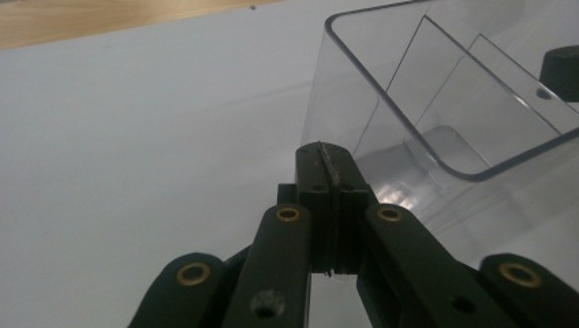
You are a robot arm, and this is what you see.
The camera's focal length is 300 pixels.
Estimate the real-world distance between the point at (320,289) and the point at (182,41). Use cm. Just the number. 20.5
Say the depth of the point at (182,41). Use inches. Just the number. 9.1
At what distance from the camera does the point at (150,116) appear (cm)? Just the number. 18.9
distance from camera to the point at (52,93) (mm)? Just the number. 191
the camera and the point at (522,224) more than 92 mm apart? Yes
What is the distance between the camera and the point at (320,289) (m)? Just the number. 0.144
